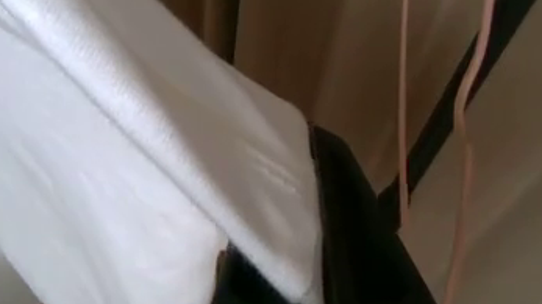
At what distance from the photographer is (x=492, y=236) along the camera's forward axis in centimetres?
75.7

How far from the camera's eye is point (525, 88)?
586 millimetres

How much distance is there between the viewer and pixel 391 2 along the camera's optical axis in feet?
2.021

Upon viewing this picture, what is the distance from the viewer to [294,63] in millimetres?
812

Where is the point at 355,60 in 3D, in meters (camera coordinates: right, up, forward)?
(0.115, 0.127, 0.697)

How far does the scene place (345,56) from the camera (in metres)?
0.696

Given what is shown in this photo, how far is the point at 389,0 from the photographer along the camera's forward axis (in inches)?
24.17

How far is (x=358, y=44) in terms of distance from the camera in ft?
2.212

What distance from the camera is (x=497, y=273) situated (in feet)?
2.599

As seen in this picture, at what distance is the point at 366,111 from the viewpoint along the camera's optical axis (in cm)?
77.0

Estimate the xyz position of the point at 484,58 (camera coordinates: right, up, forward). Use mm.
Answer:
(136, 60, 324)

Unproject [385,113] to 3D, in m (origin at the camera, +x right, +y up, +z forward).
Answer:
(0.172, 0.059, 0.768)
